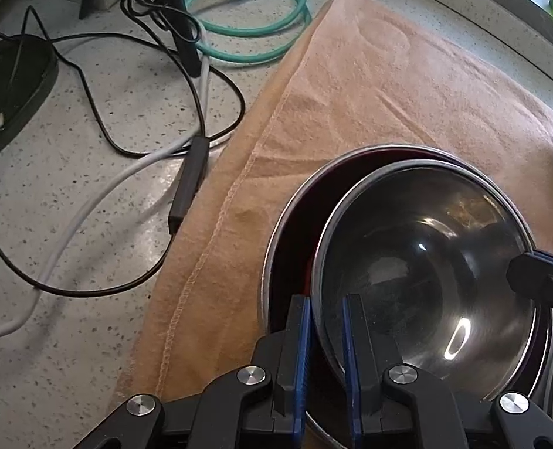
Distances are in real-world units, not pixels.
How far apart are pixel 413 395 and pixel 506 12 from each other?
1.767 ft

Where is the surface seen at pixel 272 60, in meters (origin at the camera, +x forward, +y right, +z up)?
(0.297, -0.007, 0.146)

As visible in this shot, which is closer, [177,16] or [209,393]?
[209,393]

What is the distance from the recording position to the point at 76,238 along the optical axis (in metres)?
0.215

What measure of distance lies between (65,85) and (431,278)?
0.310 meters

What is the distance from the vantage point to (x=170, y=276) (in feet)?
0.596

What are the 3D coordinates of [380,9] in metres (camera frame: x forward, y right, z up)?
(0.308, 0.099, 0.219)

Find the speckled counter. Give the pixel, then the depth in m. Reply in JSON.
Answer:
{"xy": [98, 232], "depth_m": 0.219}

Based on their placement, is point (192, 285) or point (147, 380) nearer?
point (147, 380)

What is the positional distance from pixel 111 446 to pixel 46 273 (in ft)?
0.513

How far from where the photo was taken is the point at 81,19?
284 mm

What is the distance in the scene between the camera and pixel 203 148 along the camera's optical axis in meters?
0.230

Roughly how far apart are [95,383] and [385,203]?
7.69 inches

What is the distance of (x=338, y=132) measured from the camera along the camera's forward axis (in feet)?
0.774

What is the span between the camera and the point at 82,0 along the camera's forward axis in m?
0.261

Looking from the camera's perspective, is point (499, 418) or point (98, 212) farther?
point (98, 212)

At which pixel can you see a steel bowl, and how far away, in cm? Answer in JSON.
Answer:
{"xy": [421, 266], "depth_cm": 16.6}

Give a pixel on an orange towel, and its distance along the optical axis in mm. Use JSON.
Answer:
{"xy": [392, 80], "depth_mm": 267}

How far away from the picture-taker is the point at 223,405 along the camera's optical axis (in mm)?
71

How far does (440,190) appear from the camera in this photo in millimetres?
153
